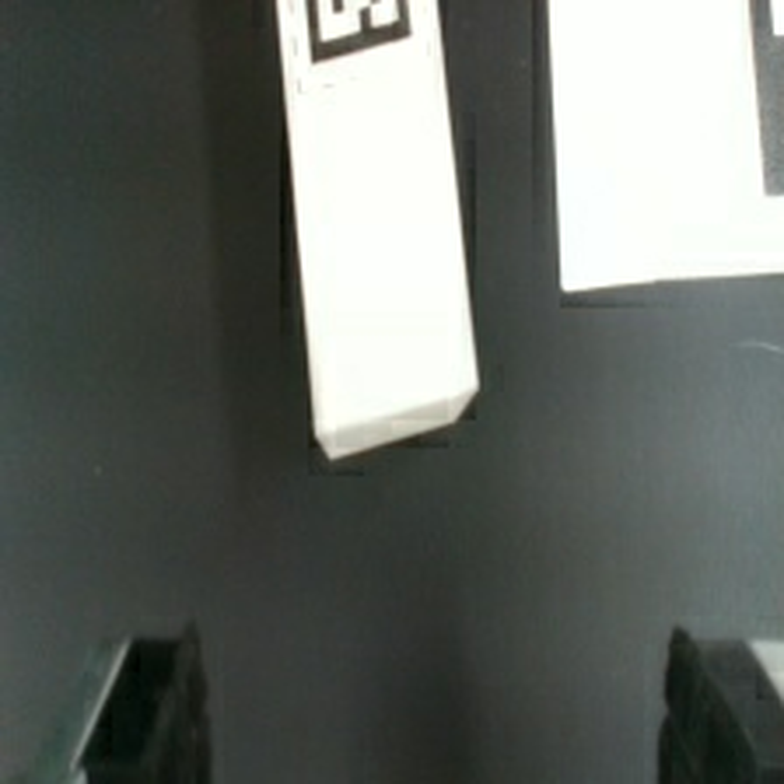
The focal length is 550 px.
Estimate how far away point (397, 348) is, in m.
0.101
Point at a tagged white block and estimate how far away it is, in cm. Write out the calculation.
Pixel: (386, 313)
Opposite edges: (300, 230), (457, 216)
Size in pixels = sqrt((457 - 300)^2 + (230 - 216)^2) = 158 px
True size: about 2.9 cm
Depth = focal length * true size / size in pixels = 550 * 2.9 / 158 = 10.1 cm
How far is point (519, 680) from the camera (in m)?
0.127
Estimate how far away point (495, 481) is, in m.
0.131
